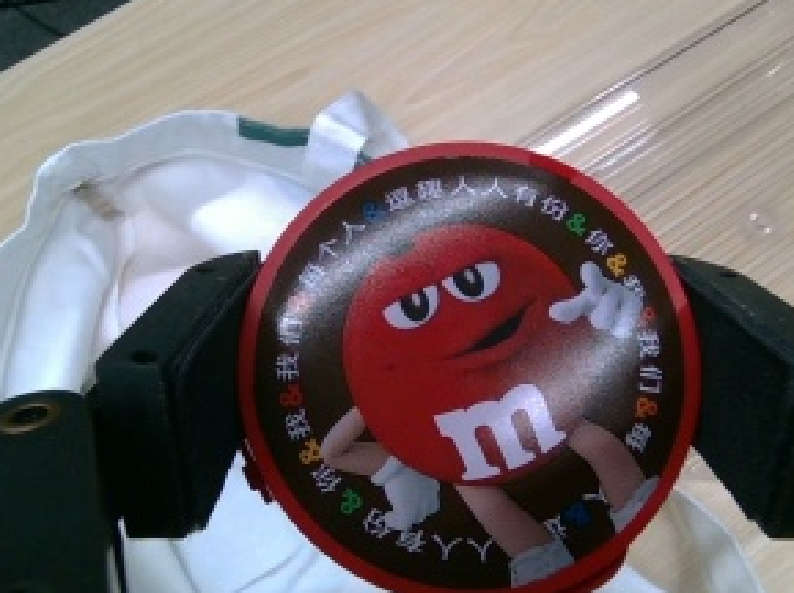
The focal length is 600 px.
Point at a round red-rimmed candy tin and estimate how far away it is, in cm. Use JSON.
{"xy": [471, 363], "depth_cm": 7.5}
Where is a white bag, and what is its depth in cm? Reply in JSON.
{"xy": [160, 199], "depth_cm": 29.9}
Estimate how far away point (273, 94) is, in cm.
35.7
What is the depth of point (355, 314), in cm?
7.6
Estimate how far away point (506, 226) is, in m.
0.077
